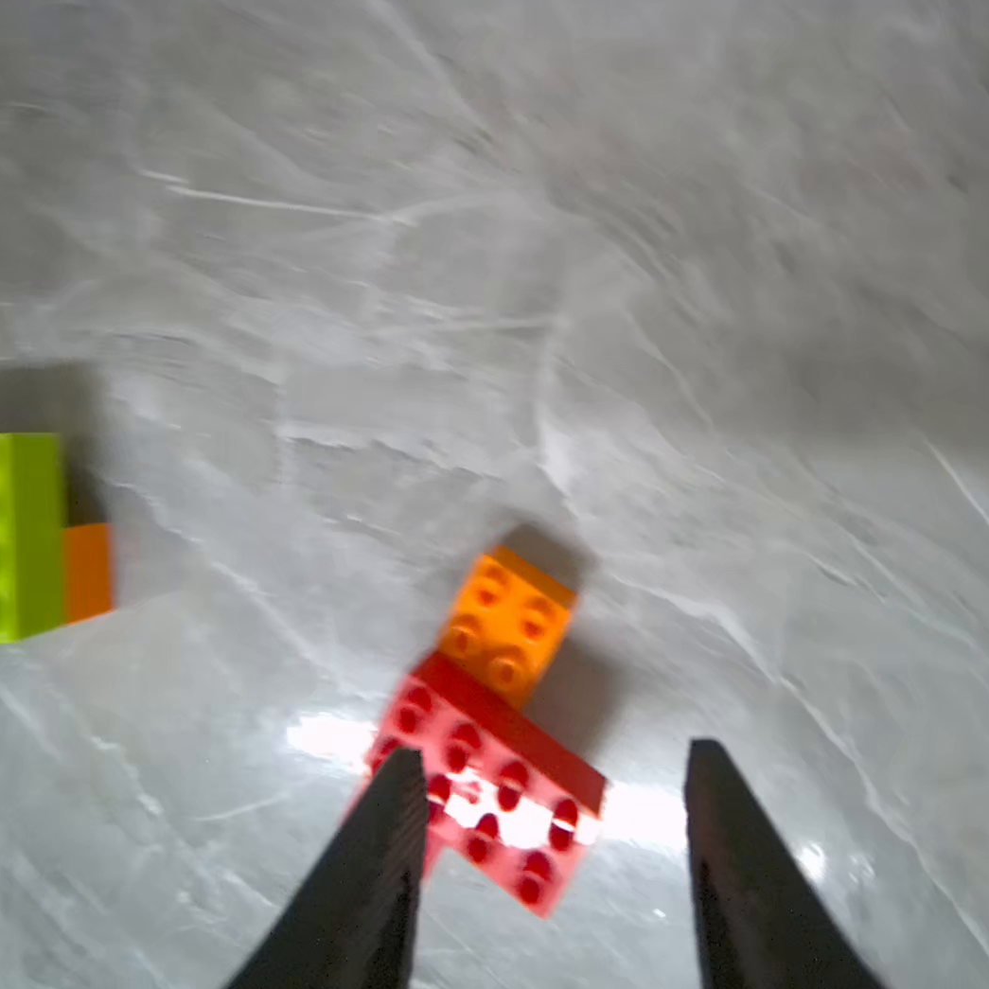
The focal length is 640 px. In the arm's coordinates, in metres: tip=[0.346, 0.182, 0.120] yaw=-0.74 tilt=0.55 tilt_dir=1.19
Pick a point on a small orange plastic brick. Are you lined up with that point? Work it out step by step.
Small orange plastic brick: pixel (516, 607)
Going straight down, the gripper lands at: (617, 608)
Error right in the image ≈ -0.028 m
Error up in the image ≈ 0.003 m
Image right, in the arm's axes = (cos(yaw), sin(yaw)) = (cos(-0.74), sin(-0.74)) = (0.738, -0.674)
Image up, in the arm's axes = (-sin(yaw), cos(yaw)) = (0.674, 0.738)
Move = error right × image right + error up × image up = -0.028 × (0.738, -0.674) + 0.003 × (0.674, 0.738) = (-0.019, 0.021) m
New position = tip + move = (0.346, 0.182) + (-0.019, 0.021) = (0.327, 0.203) m
Distance to move = √((-0.019)² + 0.021²) = 0.028 m
Lined up (within 0.02 m)? 0.028 ≥ 0.02, so no
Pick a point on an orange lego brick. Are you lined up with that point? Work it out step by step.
Orange lego brick: pixel (86, 539)
Going straight down, the gripper lands at: (617, 608)
Error right in the image ≈ -0.193 m
Error up in the image ≈ 0.015 m
Image right, in the arm's axes = (cos(yaw), sin(yaw)) = (cos(-0.74), sin(-0.74)) = (0.738, -0.674)
Image up, in the arm's axes = (-sin(yaw), cos(yaw)) = (0.674, 0.738)
Move = error right × image right + error up × image up = -0.193 × (0.738, -0.674) + 0.015 × (0.674, 0.738) = (-0.132, 0.141) m
New position = tip + move = (0.346, 0.182) + (-0.132, 0.141) = (0.214, 0.323) m
Distance to move = √((-0.132)² + 0.141²) = 0.193 m
Lined up (within 0.02 m)? 0.193 ≥ 0.02, so no
